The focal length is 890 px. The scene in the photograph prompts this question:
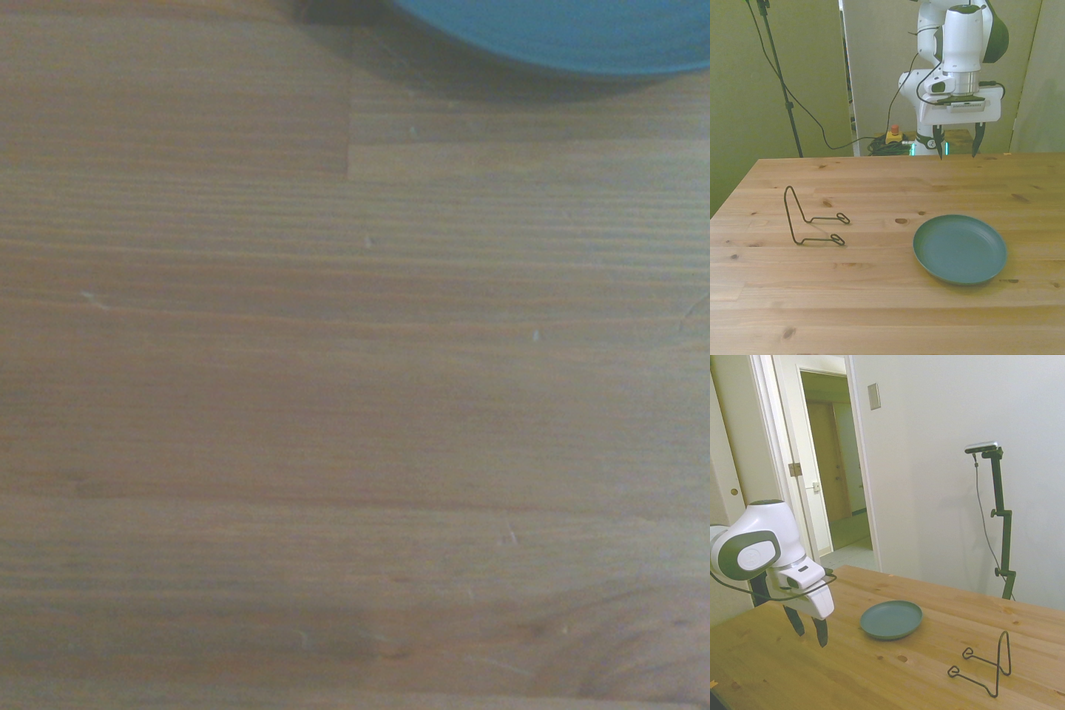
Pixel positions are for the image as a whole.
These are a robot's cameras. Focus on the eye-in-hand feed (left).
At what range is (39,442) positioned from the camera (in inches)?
10.76

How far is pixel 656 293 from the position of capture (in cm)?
28.5

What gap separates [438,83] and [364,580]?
0.528ft

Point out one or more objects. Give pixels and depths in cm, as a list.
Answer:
- plate [598,34]: 29.0 cm

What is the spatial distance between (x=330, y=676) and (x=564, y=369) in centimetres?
11.6

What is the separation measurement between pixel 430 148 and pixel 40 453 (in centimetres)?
15.5

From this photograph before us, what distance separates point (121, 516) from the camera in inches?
10.62

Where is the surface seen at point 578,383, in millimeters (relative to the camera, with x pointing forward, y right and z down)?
(279, 69, 9)

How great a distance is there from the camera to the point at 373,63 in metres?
0.297

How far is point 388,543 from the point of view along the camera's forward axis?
0.270m

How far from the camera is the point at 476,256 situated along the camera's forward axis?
286 millimetres

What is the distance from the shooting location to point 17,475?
27.2 centimetres

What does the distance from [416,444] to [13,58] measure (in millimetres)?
181

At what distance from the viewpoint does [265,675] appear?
0.263 meters

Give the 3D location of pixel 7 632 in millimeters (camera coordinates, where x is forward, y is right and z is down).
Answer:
(263, -101, 81)
